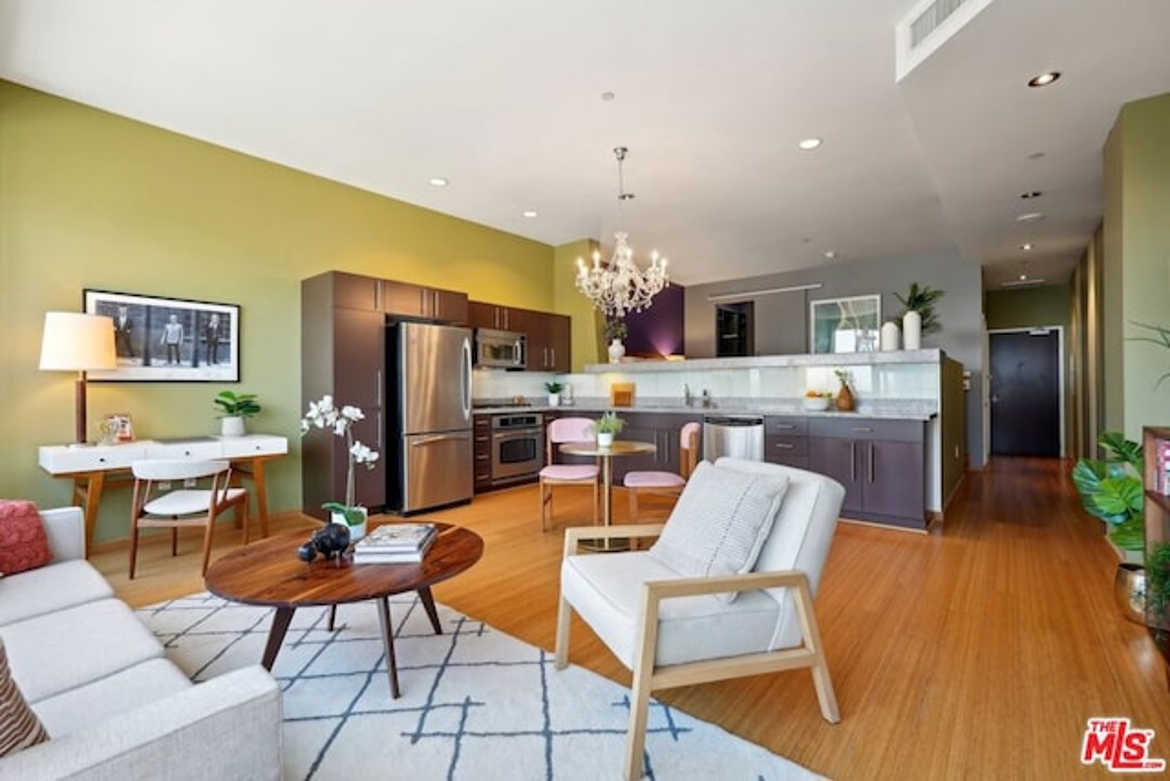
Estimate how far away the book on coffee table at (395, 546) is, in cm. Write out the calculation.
Edges: (354, 544), (432, 543)
Actual size ≈ 30.6 cm
Size in pixels = sqrt((432 - 354)^2 + (544 - 543)^2) = 78 px
Focal length ≈ 530 px
Distance = focal length * actual size / size in pixels = 530 * 30.6 / 78 = 207.9 cm
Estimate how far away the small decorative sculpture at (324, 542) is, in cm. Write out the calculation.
Edges: (298, 548), (351, 540)
Actual size ≈ 20.8 cm
Size in pixels = sqrt((351 - 298)^2 + (548 - 540)^2) = 54 px
Distance = focal length * actual size / size in pixels = 530 * 20.8 / 54 = 204.1 cm
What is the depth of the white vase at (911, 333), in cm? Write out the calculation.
Edges: (911, 310), (911, 350)
Actual size ≈ 36.0 cm
Size in pixels = 350 - 310 = 40 px
Distance = focal length * actual size / size in pixels = 530 * 36.0 / 40 = 477.0 cm
